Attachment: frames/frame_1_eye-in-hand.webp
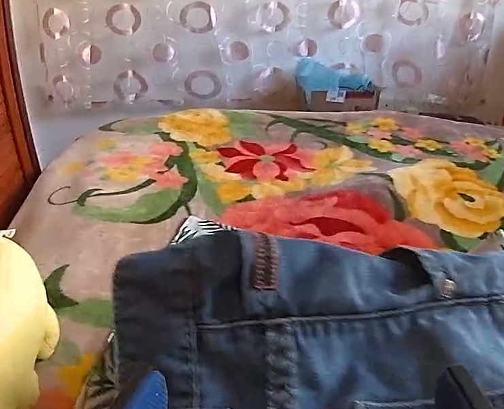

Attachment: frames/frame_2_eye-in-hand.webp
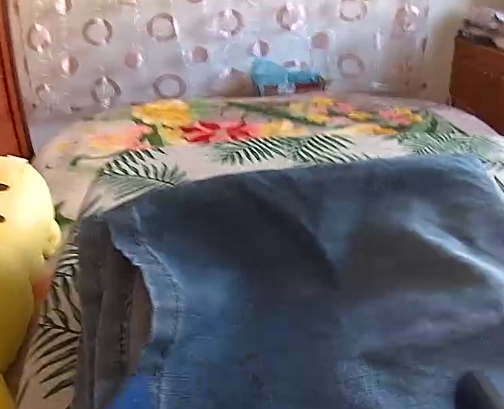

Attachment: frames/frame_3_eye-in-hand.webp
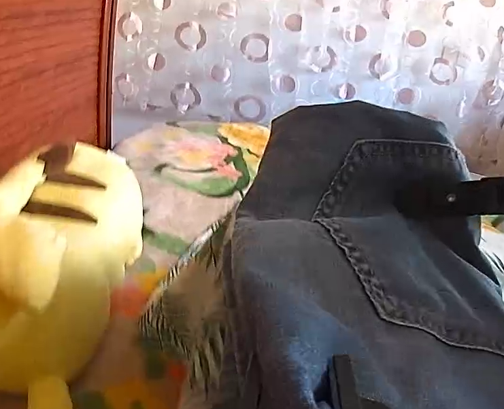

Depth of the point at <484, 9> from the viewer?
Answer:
172.3 cm, roughly.
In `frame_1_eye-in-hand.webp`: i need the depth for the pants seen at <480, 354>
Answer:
It's about 17.1 cm away.
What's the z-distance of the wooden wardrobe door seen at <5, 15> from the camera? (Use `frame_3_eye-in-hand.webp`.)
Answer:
57.6 cm from the camera.
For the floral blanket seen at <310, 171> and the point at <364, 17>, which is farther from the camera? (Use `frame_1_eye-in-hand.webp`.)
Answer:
The point at <364, 17> is the farther one.
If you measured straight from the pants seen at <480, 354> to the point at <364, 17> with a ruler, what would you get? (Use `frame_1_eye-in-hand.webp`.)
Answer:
Somewhere around 181.4 cm.
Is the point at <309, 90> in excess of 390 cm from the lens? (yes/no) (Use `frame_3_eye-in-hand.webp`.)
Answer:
No.
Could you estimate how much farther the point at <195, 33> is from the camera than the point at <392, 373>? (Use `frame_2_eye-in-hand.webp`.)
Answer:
Roughly 175.9 cm.
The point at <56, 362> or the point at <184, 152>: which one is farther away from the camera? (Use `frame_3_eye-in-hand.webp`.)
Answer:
The point at <184, 152> is further.
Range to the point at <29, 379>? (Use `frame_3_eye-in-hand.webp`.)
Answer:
Looks like 37.2 cm.
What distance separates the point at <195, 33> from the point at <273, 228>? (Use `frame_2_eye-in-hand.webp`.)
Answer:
~191.8 cm
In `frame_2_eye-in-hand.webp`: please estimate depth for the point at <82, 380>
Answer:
Depth: 18.2 cm.
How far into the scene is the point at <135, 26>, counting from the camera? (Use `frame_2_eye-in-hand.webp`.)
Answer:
Depth: 184.8 cm.
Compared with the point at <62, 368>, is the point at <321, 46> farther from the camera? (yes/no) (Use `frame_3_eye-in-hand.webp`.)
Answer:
Yes.
